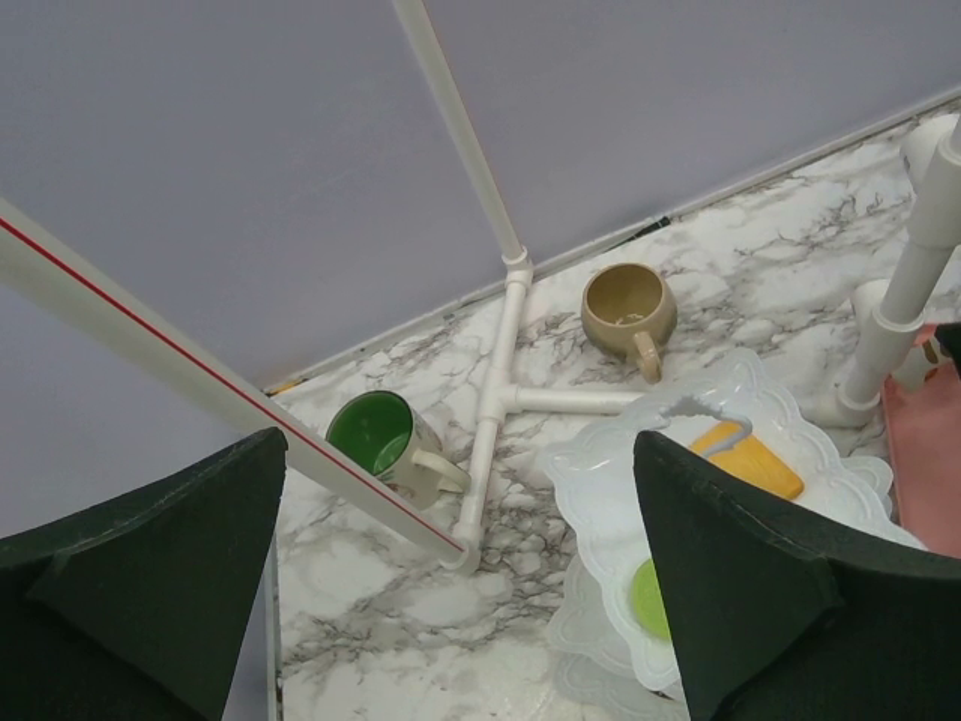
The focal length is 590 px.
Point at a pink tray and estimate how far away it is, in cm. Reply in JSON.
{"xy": [922, 419], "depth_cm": 54.3}
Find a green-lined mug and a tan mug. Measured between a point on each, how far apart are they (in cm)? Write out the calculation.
Green-lined mug: pixel (379, 431), depth ≈ 65.8 cm
Tan mug: pixel (628, 308), depth ≈ 66.8 cm
Offset in the image plane ≈ 31.3 cm
Depth offset = 66.8 − 65.8 = 1.0 cm
Total distance = √(offset in the image plane² + depth offset²) = √(31.3² + 1.0²) = 31.3 cm
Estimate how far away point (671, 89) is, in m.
0.639
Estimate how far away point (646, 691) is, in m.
0.499
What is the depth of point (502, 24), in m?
0.540
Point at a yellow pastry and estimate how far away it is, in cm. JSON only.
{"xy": [748, 461], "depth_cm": 32.2}
